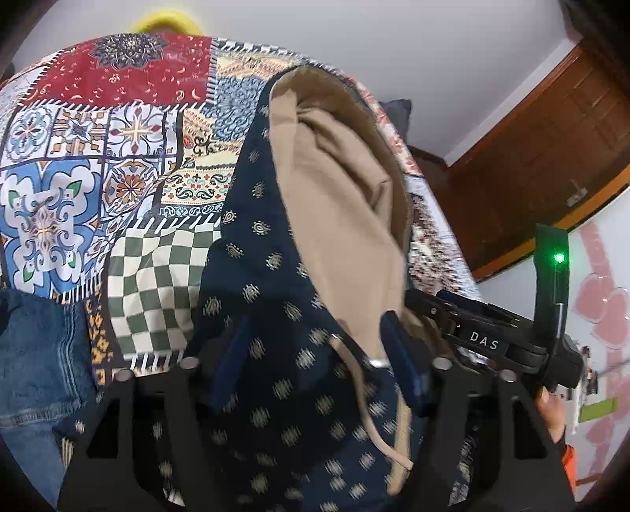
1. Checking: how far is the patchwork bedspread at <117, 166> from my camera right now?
14.7 centimetres.
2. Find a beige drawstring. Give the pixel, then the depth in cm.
<354, 378>, 11.8 centimetres
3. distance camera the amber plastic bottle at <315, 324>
Not found.
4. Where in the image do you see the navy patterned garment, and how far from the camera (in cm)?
<275, 315>, 11.9 centimetres
